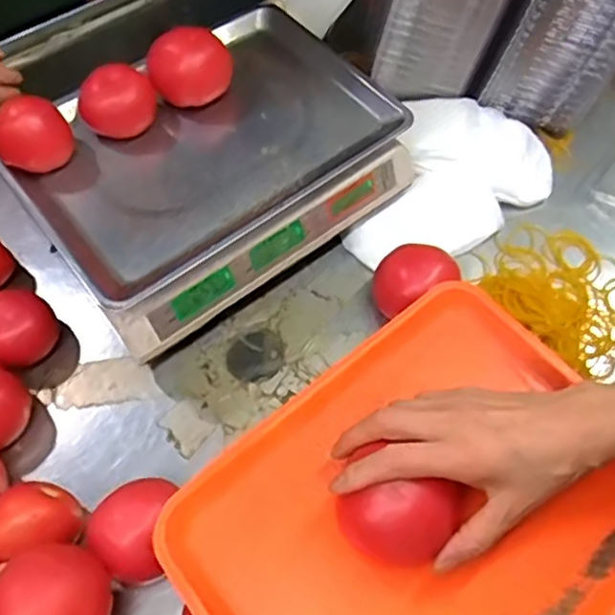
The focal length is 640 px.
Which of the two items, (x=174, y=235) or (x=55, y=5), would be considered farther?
(x=55, y=5)

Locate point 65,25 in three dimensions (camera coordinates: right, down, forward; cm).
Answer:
(-32.7, -38.2, 84.6)

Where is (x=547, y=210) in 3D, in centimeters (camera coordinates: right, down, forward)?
(26.9, -10.9, 69.6)

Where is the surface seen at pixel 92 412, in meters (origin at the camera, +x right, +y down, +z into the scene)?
(-0.193, 0.092, 0.603)

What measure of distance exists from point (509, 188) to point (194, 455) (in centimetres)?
42.7

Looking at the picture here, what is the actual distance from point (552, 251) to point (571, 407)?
0.330 metres

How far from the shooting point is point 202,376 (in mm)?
611

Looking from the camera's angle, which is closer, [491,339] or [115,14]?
[491,339]

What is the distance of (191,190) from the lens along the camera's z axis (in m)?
0.590

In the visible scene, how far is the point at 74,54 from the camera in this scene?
0.928m

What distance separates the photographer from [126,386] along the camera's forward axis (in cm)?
61.0

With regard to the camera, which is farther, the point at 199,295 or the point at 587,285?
the point at 587,285

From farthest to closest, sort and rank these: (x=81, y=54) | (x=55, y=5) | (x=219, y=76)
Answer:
(x=81, y=54) > (x=55, y=5) > (x=219, y=76)

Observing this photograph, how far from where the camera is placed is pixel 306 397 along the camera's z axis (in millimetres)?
468

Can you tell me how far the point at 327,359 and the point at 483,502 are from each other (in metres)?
0.257

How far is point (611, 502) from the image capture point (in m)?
0.437

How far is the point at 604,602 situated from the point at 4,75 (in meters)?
0.713

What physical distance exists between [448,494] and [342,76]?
0.446m

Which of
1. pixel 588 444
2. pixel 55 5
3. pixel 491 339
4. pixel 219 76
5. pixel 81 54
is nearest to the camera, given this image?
pixel 588 444

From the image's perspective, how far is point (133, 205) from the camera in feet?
1.909

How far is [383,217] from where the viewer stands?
0.674m

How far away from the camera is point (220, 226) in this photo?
0.560 m
